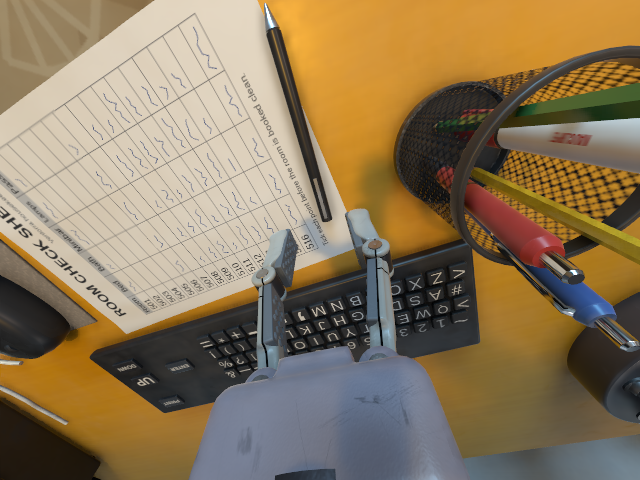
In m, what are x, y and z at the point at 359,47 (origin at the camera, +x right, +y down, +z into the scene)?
(0.025, -0.123, 0.147)

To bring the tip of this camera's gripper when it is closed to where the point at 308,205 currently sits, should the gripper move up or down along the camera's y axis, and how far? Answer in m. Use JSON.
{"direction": "up", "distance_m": 0.032}

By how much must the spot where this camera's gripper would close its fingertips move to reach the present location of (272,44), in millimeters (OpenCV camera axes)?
(-29, -121, 10)

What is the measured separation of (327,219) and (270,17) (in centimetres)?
13.2

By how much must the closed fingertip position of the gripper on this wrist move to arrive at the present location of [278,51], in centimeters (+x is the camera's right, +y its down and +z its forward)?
(-2.6, -11.8, 1.1)

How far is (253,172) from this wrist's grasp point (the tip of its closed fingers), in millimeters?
96

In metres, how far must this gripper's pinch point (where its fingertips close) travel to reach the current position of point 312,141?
0.089

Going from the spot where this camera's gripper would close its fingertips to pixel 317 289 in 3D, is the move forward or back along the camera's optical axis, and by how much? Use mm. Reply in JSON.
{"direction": "forward", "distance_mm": 94}

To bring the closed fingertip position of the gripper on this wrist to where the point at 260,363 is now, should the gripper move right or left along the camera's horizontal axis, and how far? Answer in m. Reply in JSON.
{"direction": "left", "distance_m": 0.020}

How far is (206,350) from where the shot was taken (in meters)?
0.260

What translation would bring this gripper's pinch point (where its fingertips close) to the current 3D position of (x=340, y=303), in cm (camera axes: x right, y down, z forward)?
(1.9, 5.8, 9.3)

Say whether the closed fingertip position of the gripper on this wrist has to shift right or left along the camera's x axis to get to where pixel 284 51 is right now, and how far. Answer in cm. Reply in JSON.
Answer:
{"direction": "left", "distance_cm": 2.2}

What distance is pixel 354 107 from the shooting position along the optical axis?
0.163m

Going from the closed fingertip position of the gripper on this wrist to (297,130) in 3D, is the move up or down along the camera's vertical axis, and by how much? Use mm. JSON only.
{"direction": "up", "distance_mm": 80}

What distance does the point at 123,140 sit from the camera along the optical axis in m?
0.174

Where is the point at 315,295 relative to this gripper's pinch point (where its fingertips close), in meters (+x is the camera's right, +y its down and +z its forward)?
(-0.005, 0.052, 0.096)

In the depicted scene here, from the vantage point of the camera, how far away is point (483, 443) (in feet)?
1.337

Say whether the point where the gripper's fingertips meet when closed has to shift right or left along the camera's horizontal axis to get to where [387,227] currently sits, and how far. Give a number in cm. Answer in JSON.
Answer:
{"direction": "right", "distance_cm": 6.0}
